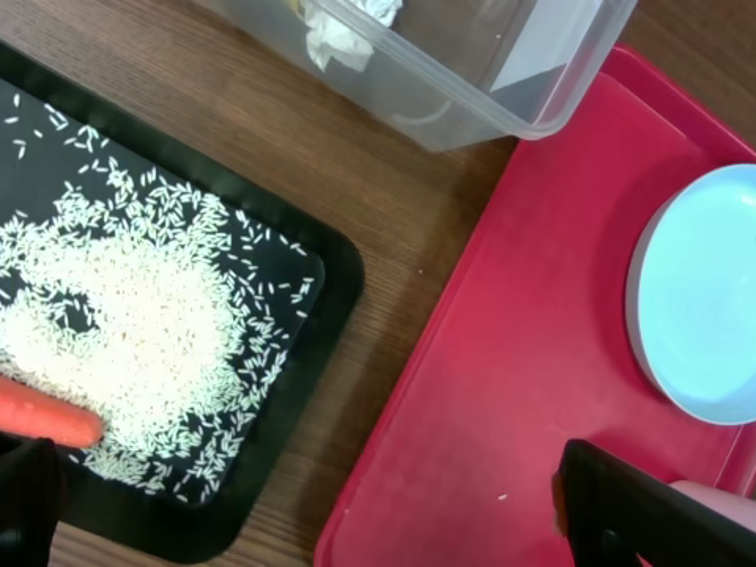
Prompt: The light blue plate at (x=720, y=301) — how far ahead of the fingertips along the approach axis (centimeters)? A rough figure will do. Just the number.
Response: 26

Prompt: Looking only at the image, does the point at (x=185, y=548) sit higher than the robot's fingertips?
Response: no

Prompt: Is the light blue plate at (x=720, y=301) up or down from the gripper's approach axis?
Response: down

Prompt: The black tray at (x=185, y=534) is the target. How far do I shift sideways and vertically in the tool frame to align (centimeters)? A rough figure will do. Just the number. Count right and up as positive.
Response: [-7, -18]

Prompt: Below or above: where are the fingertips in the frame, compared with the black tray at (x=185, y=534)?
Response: above

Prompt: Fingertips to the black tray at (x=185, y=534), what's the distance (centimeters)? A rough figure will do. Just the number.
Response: 23

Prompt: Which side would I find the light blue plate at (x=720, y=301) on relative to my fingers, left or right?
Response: right

